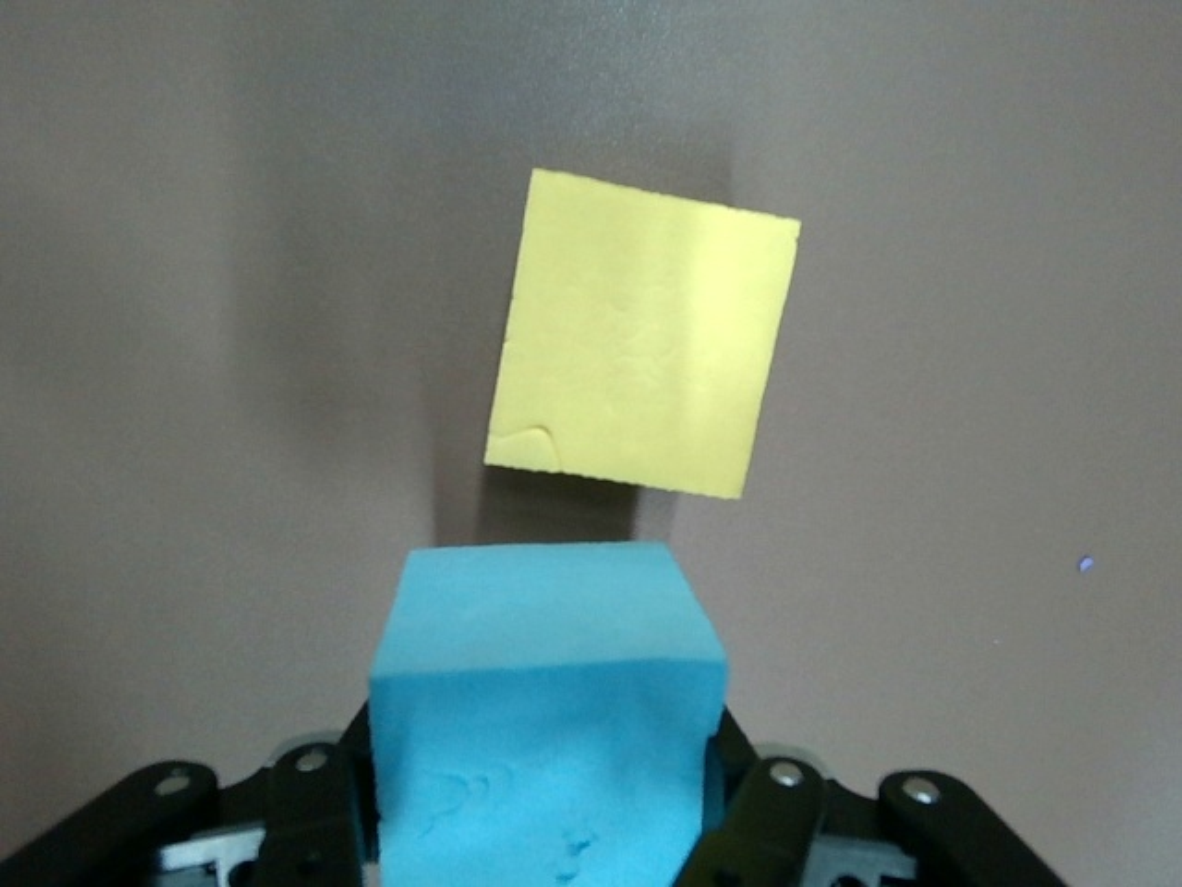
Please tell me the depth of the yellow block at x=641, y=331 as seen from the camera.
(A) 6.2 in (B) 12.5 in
(A)
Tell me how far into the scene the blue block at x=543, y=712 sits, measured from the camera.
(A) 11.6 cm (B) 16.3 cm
(A)
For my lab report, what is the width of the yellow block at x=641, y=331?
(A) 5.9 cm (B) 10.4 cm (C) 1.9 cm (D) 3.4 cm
(A)
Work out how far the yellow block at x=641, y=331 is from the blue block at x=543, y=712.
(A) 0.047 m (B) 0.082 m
(B)
